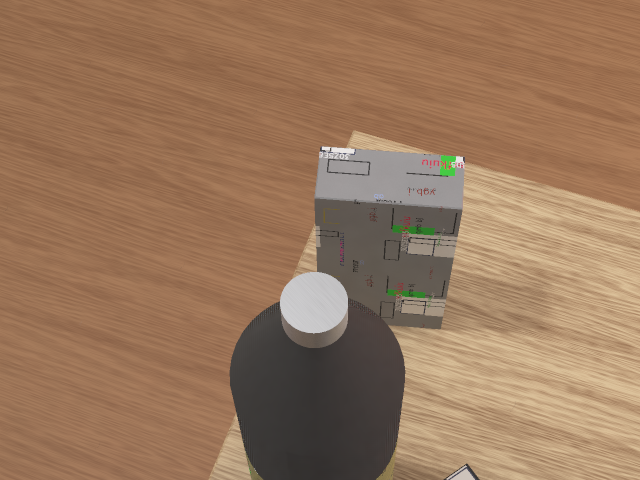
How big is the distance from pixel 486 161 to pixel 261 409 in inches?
58.20

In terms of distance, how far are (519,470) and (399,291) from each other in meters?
0.149

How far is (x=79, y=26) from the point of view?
6.984 ft

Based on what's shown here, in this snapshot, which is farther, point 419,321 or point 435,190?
point 419,321

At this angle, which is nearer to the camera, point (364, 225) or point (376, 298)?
point (364, 225)

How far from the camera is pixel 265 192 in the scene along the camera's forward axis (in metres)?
1.940

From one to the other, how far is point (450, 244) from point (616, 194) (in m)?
1.285

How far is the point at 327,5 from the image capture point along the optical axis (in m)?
2.144

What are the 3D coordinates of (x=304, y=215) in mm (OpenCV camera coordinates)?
(-26, -42, 1916)

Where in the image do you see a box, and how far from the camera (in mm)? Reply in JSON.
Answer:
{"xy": [390, 229], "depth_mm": 708}

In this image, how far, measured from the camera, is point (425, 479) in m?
0.774

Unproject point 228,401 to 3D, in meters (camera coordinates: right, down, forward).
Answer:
(-0.143, 0.252, 1.753)

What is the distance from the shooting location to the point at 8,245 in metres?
1.897

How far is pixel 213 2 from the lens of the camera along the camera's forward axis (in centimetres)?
215.2

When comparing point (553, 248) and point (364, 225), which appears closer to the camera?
point (364, 225)

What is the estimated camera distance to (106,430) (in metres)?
1.733

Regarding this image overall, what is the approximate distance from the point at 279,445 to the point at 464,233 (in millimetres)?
368

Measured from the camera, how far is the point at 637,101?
2022 millimetres
